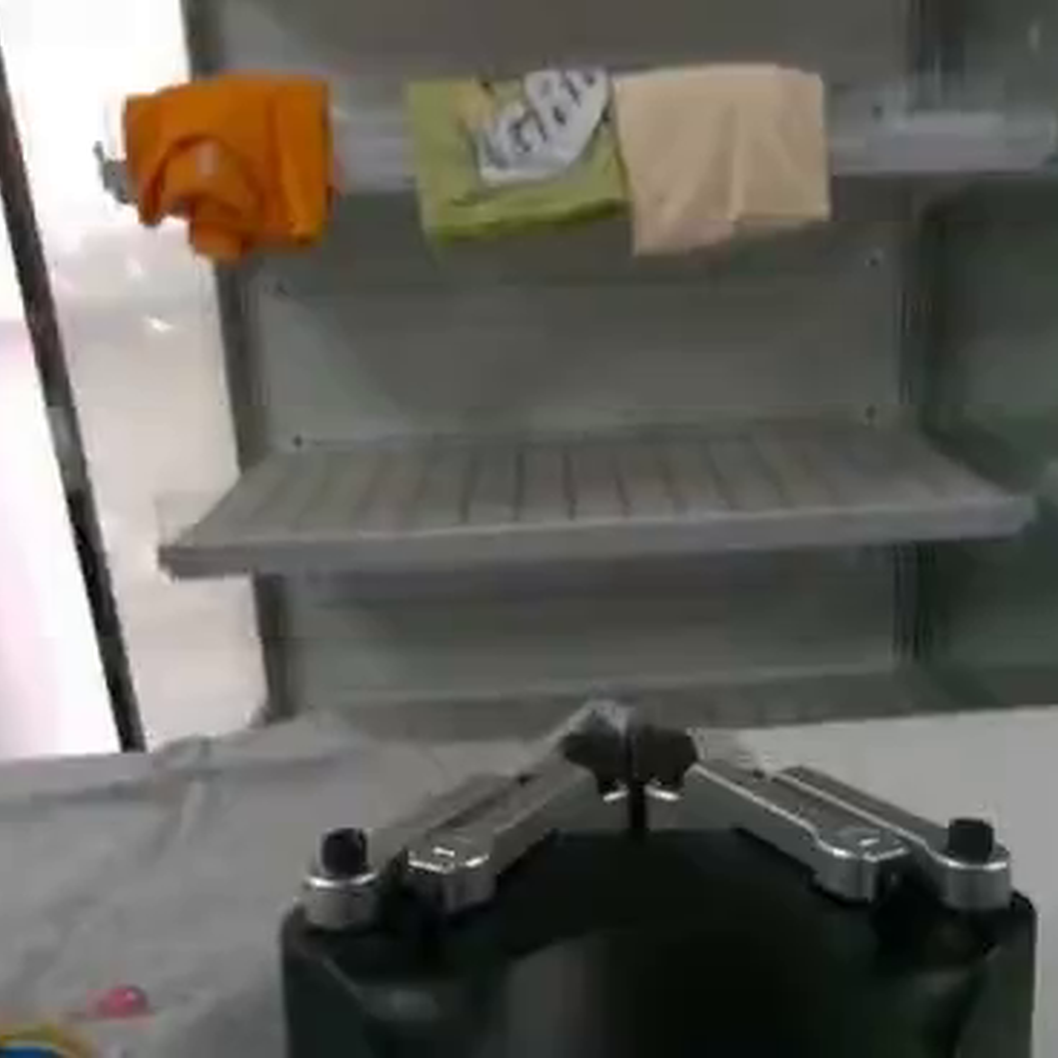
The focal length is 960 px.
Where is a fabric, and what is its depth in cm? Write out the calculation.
Position in the image: (723, 127)
Endpoints: (626, 165), (826, 146)
Size in the image = √((826 − 626)² + (165 − 146)²) = 201 px
Physical size ≈ 18.8 cm
Distance = focal length × physical size / size in the image = 960 × 18.8 / 201 = 89.8 cm
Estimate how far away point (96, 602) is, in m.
0.866
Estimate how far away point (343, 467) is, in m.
1.203
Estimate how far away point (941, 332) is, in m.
1.253
